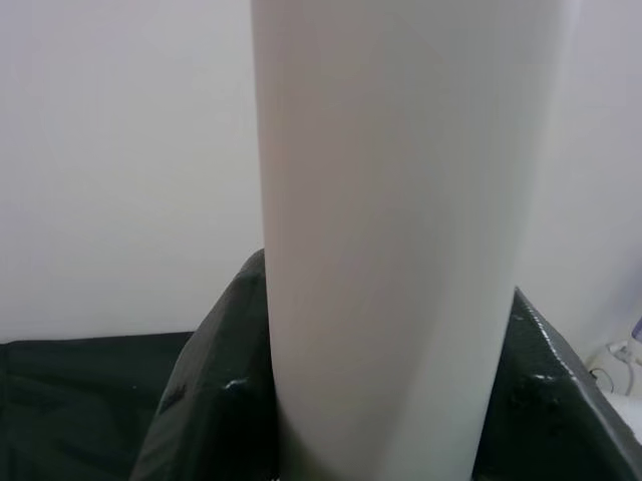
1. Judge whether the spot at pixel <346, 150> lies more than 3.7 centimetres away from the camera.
yes
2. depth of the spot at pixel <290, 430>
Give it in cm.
I'd say 6.1 centimetres.
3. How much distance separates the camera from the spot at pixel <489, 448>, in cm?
About 6.0 centimetres from the camera.
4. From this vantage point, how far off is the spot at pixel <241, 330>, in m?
0.061 metres, roughly.
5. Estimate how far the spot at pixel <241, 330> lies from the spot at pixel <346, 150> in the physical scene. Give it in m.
0.031 metres
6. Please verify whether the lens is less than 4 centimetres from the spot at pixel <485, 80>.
no
